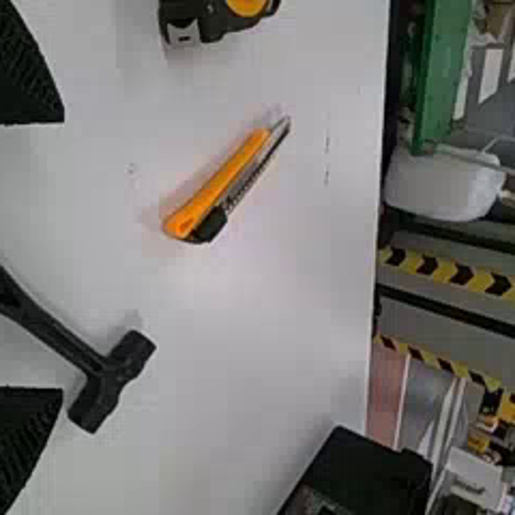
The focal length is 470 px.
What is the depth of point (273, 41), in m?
0.371
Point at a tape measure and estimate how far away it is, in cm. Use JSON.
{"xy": [196, 20], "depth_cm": 26.2}
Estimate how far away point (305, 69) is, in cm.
41.6
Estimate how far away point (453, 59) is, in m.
2.448
